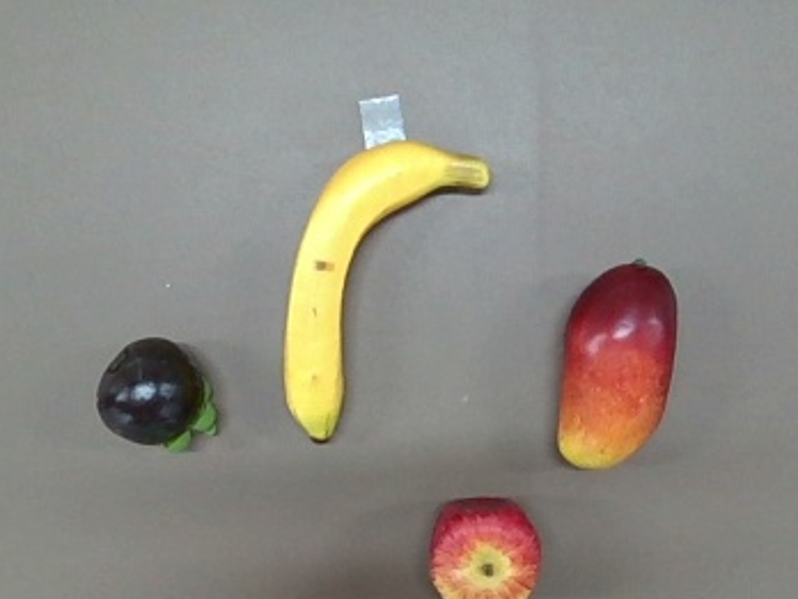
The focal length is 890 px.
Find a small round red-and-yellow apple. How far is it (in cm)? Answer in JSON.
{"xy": [487, 545], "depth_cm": 50.2}
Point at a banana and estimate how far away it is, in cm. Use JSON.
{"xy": [395, 173], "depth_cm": 50.5}
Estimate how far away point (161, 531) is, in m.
0.570
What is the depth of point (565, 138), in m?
0.527
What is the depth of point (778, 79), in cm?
51.9
